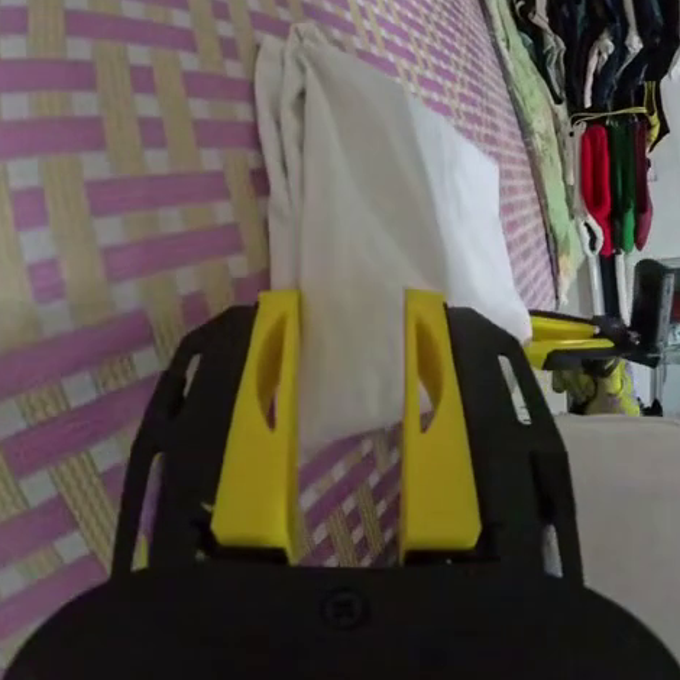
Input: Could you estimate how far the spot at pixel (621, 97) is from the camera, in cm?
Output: Maybe 91.2 cm.
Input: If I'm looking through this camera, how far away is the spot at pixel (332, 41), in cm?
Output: Approximately 24.4 cm.
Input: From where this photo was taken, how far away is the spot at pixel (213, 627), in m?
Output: Its depth is about 0.048 m.
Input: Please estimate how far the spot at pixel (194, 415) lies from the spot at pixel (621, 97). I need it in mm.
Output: Close to 1431 mm.
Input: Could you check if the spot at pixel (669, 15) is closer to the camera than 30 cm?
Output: no
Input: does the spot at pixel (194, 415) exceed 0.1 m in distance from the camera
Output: no
